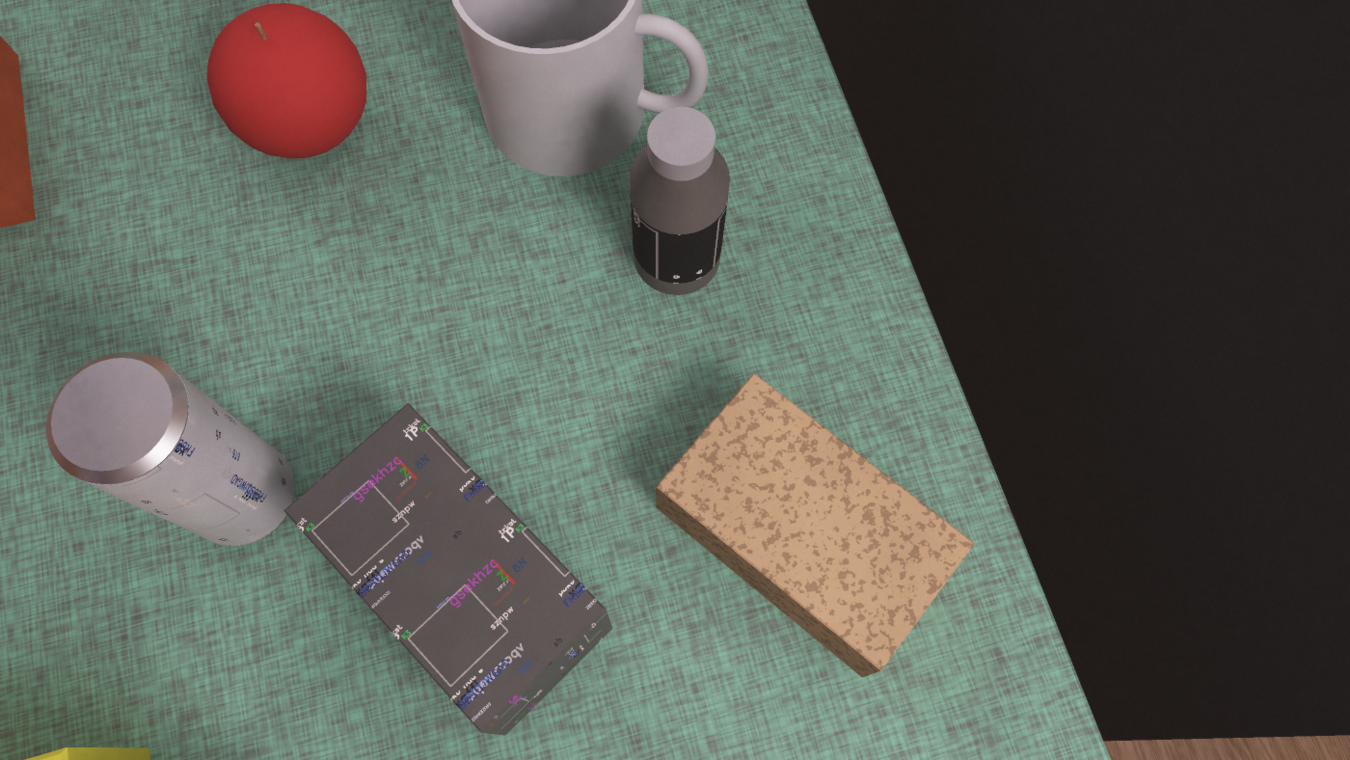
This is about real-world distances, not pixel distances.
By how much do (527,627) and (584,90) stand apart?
0.259m

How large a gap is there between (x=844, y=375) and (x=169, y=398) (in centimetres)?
31.9

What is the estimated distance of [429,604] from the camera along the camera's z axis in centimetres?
43.4

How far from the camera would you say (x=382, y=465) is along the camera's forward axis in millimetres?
453

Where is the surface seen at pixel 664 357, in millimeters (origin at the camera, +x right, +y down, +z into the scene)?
(-5, -12, 551)

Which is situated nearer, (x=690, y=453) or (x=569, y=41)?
(x=690, y=453)

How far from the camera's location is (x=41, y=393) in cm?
53.9

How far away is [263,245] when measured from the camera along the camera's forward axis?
56.9 centimetres

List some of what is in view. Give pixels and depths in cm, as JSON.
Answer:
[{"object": "can", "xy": [168, 449], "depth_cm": 39.6}]

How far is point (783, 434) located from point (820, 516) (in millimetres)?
42

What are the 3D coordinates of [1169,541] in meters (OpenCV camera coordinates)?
(0.362, 0.118, 0.767)

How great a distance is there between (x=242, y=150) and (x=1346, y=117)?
573 millimetres

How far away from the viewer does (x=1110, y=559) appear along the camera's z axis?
864mm

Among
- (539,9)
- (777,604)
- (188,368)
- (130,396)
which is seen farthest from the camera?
(539,9)

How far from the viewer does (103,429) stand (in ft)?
1.294

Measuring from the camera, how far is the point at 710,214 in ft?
1.602

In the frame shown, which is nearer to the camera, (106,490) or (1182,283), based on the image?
(106,490)

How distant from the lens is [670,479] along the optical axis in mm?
482
